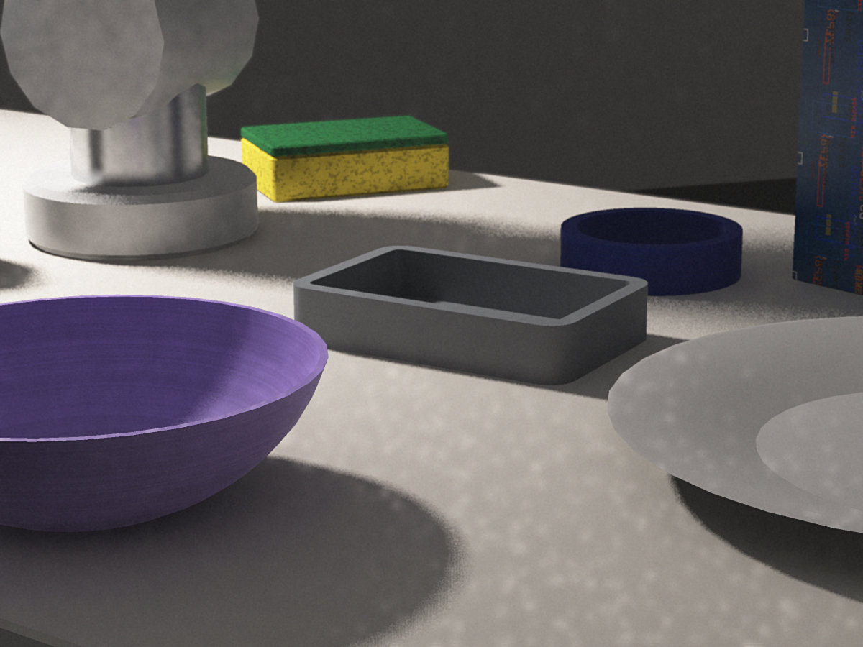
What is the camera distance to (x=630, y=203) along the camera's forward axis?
115.8 cm

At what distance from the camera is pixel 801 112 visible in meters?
0.96

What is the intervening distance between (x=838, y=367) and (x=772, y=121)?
3502mm

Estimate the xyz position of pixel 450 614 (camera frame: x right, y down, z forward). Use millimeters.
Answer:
(6, 89, 597)

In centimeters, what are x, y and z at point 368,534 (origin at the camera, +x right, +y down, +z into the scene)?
(-2.1, 7.1, 66.0)

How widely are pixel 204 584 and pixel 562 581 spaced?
0.11 m

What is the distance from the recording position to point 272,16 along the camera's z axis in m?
3.83

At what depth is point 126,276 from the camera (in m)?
1.00

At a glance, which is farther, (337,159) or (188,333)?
(337,159)

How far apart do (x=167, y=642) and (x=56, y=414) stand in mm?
191

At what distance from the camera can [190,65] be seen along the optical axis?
102.6 centimetres

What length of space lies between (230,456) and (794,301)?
15.40 inches

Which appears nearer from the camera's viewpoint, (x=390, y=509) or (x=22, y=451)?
(x=22, y=451)

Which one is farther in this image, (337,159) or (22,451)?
(337,159)

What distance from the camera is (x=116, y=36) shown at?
1000mm

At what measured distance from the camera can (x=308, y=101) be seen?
390.2cm

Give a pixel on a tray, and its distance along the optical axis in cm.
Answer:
(472, 329), 82.9 cm

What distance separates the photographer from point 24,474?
61.2 centimetres
